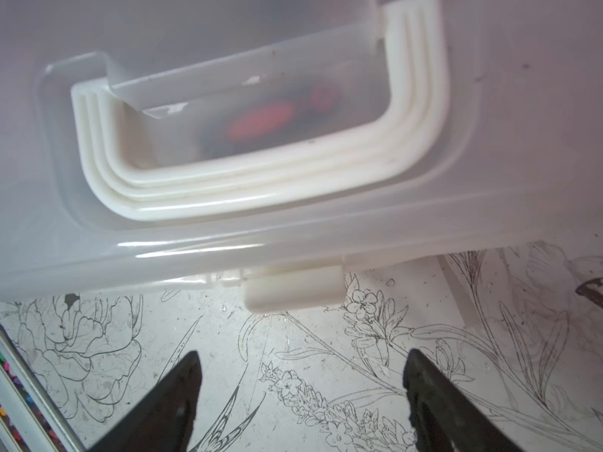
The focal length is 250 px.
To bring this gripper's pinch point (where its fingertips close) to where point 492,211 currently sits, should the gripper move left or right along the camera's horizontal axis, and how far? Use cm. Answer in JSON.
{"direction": "right", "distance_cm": 5.6}

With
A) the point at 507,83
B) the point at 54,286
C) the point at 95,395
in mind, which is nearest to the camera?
the point at 507,83

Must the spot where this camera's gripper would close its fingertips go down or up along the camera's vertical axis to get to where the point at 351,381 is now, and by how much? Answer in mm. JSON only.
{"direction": "down", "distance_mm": 63}

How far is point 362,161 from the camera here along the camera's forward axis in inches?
3.13

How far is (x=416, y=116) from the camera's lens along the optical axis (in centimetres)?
7.6

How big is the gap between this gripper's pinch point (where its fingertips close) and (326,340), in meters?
0.114

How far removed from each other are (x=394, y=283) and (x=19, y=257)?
20.5 centimetres

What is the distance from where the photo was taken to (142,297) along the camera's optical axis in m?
0.226

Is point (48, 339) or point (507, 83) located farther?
point (48, 339)

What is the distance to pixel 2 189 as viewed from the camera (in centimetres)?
9.4

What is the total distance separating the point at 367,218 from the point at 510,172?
42 millimetres

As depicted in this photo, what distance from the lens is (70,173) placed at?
0.302 feet

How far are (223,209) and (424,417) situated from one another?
0.093m

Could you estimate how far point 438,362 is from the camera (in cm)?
19.0

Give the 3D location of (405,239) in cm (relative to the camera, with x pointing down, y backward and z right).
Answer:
(0.4, -8.0, 3.3)

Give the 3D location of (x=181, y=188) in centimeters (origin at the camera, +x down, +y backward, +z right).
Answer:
(-1.2, -8.7, -4.1)

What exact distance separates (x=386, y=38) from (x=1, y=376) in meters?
0.396

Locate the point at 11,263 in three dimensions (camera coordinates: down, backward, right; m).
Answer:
(0.013, -0.092, -0.105)

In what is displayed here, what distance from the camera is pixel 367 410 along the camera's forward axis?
196 mm

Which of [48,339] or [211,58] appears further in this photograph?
[48,339]

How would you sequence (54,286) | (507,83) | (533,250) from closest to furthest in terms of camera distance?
(507,83), (54,286), (533,250)

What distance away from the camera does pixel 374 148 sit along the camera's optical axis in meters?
0.079

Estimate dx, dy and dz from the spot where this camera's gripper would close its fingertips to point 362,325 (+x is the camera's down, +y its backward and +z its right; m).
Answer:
(0.023, -0.103, 0.047)

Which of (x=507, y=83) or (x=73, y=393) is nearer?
(x=507, y=83)

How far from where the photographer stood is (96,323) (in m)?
0.231

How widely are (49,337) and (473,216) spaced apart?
0.343 metres
